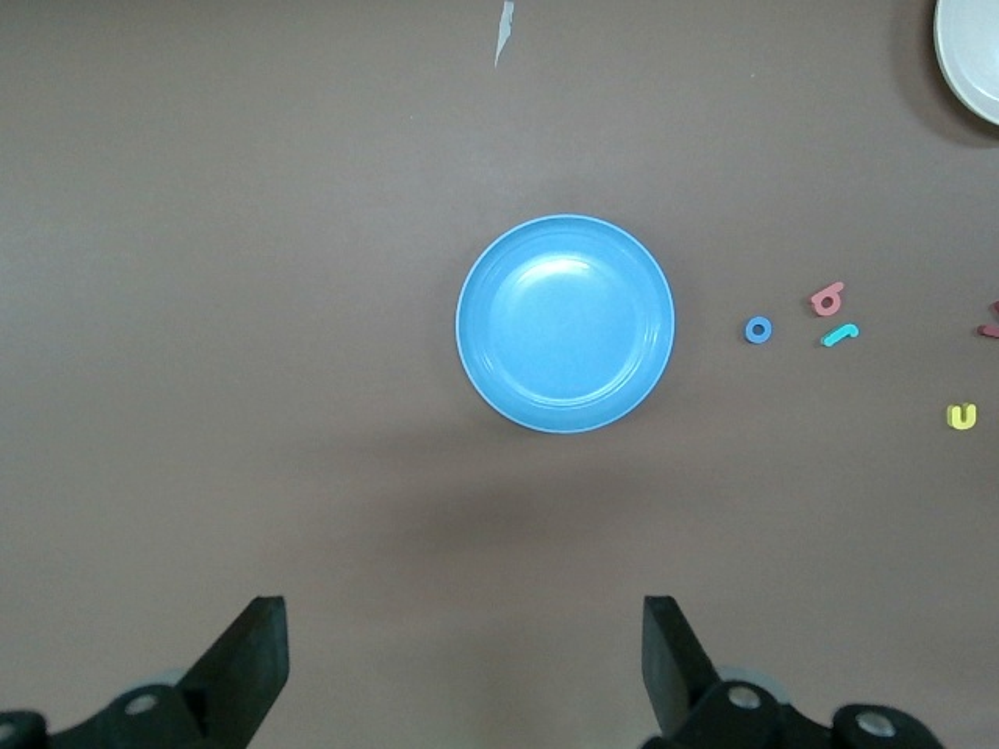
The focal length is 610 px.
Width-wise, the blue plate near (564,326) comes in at 196 millimetres.
